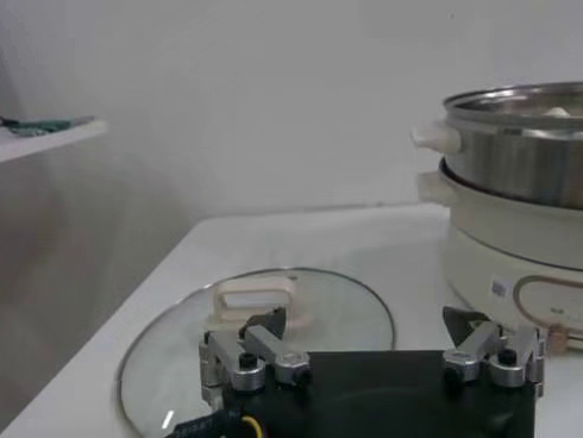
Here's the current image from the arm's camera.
(1) Quick check: width of the white handle at pixel (438, 137)?
A) 10.3 cm
B) 4.8 cm
Solution: B)
(2) Could you estimate how far the white handle at pixel (438, 137) is from the camera?
A) 78.0 cm
B) 39.3 cm
C) 19.8 cm
D) 154.8 cm
Solution: B)
